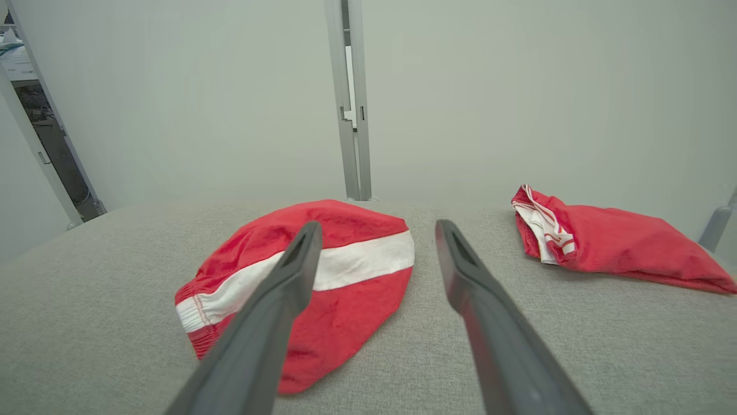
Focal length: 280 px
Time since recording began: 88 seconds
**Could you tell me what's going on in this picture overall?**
A two-fingered gripper reaches over a grey, fabric-like surface with two red and white pieces of cloth on it, one at the left and one at the right. The left one has a broad white stripe, while the right one has a white drawstring. Pale panels stand behind the surface, with a gap at the far left showing a bit of the room beyond.

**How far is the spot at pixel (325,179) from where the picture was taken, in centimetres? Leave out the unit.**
85.4

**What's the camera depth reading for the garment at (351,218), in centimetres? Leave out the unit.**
28.4

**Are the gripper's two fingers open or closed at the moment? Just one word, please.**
Open

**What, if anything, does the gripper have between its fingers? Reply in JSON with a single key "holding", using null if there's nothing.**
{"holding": null}

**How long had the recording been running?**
The recording had been running for 88 seconds.

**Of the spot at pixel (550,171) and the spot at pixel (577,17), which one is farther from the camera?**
spot at pixel (550,171)

